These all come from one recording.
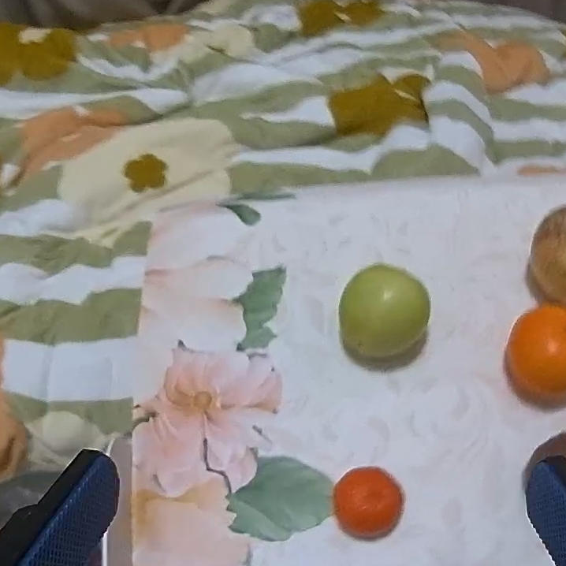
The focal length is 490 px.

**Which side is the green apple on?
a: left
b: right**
b: right

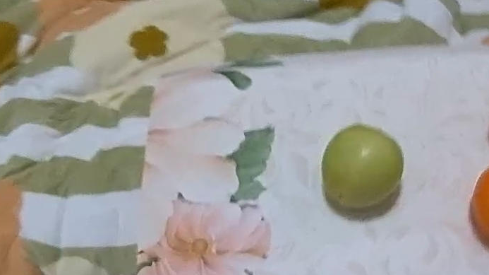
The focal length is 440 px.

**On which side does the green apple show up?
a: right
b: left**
a: right

